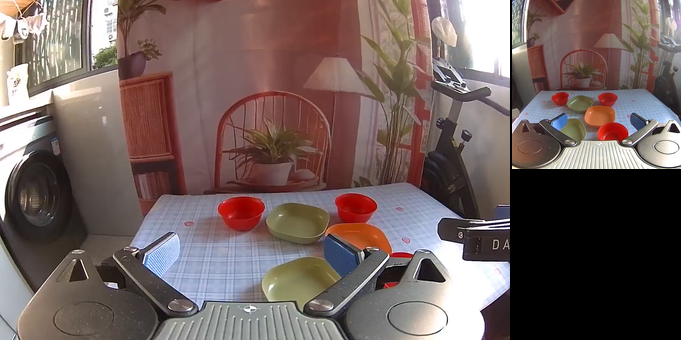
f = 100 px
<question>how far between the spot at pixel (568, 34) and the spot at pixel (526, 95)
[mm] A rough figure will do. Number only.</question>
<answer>1258</answer>
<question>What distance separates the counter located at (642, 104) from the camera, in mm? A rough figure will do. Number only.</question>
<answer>566</answer>
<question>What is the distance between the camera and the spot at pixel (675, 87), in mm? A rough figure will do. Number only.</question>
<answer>687</answer>
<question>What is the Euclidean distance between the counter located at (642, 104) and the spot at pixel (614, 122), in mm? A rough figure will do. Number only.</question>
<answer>295</answer>
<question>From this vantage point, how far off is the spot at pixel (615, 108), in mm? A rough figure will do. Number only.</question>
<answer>544</answer>
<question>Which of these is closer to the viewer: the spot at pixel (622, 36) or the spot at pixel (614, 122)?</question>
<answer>spot at pixel (614, 122)</answer>
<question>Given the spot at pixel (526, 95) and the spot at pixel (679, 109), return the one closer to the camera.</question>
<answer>spot at pixel (679, 109)</answer>
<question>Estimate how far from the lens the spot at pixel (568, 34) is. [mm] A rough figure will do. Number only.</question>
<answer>681</answer>
